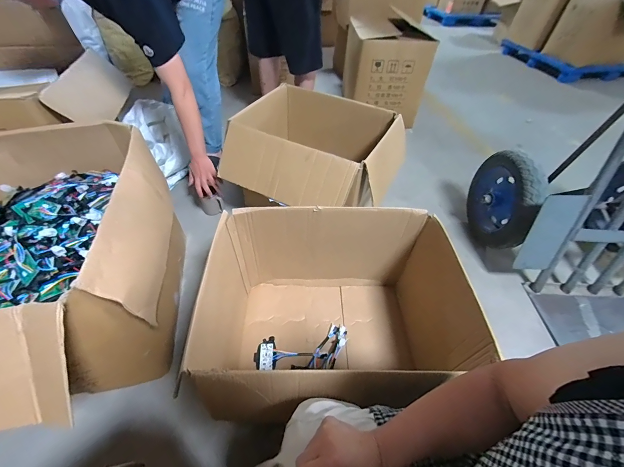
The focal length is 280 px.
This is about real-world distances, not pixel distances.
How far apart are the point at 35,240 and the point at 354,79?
1.656 meters

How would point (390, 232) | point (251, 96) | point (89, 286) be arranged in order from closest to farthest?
1. point (89, 286)
2. point (390, 232)
3. point (251, 96)

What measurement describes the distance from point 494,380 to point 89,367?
797 mm

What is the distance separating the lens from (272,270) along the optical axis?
1.028 metres

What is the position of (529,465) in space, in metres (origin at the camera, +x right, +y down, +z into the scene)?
(0.165, 0.176, 0.213)

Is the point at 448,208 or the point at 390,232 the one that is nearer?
the point at 390,232

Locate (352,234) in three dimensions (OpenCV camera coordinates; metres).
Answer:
(0.127, 0.004, 0.882)

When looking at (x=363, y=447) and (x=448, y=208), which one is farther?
(x=448, y=208)

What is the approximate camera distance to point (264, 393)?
0.520 m

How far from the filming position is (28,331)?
0.476 metres

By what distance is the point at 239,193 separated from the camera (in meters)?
1.228

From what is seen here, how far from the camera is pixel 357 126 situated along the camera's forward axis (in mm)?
1161

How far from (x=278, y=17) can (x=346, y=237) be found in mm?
1026

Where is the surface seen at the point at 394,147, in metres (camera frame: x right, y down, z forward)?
(0.345, -0.357, 1.166)

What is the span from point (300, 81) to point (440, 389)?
146.1 cm

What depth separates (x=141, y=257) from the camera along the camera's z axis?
0.657 metres

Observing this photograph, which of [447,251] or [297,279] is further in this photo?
[297,279]

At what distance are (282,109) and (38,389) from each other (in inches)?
47.05

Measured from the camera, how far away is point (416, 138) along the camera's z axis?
1804 millimetres

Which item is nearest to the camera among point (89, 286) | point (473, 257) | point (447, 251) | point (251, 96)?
point (89, 286)

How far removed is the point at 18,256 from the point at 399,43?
174.7cm

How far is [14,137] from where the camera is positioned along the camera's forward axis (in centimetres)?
83.2

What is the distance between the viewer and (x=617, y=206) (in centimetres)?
111.3
